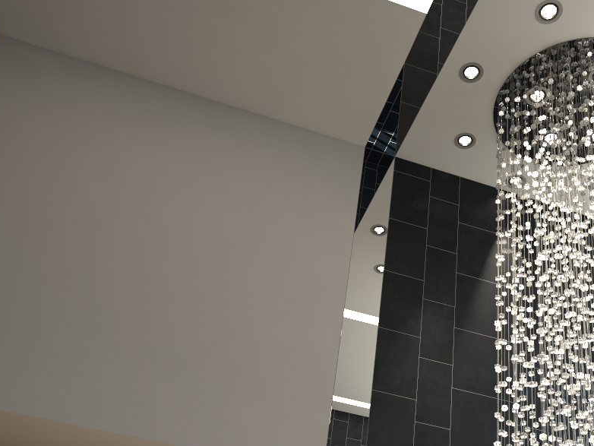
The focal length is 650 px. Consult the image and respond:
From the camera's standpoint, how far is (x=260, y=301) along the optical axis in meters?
5.07

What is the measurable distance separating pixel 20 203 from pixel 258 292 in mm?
1860

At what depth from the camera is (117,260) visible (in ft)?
16.4

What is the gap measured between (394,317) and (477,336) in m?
0.74

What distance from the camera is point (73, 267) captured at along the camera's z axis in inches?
192

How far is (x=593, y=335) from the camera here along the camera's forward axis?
4.52 meters

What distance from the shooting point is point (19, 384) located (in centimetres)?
427

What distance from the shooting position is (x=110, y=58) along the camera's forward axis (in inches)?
236

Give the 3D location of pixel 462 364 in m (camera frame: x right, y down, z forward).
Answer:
(1.35, 1.13, 5.16)

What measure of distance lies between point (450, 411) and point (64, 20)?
4371mm

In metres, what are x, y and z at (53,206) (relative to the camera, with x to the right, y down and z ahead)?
(-1.82, -0.10, 5.13)

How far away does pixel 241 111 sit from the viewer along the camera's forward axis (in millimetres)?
6165

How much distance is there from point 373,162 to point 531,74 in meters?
1.57

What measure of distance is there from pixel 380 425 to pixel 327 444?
45 centimetres

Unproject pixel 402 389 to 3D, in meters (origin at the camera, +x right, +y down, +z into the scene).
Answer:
(0.82, 1.27, 4.90)

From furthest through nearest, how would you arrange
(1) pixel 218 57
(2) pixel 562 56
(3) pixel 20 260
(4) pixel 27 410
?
(1) pixel 218 57
(2) pixel 562 56
(3) pixel 20 260
(4) pixel 27 410

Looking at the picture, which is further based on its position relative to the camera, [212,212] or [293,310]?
[212,212]

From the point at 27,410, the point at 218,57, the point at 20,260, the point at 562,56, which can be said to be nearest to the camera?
the point at 27,410

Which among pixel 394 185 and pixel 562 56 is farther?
pixel 394 185

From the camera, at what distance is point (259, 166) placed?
5852 mm

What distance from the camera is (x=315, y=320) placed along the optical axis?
5.08m

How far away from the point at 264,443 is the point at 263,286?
4.17 ft

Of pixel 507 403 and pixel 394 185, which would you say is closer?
pixel 507 403
